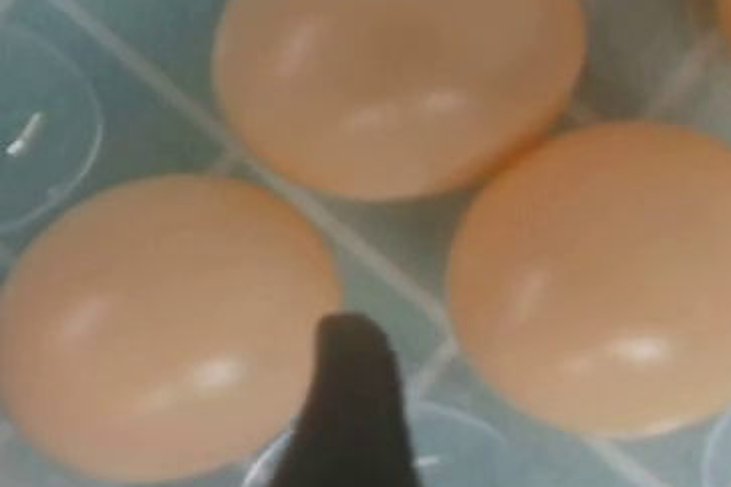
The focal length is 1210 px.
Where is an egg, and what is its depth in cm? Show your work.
Position in the image: (629, 280)
Opposite edges: (626, 123), (626, 437)
Span in the image = 437 - 123 = 314 px
True span ≈ 4.3 cm
Distance from the camera = focal length * true span / span in the image = 1210 * 4.3 / 314 = 16.6 cm
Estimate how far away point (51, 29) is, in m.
0.212
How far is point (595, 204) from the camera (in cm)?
16.3
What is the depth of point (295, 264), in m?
0.171
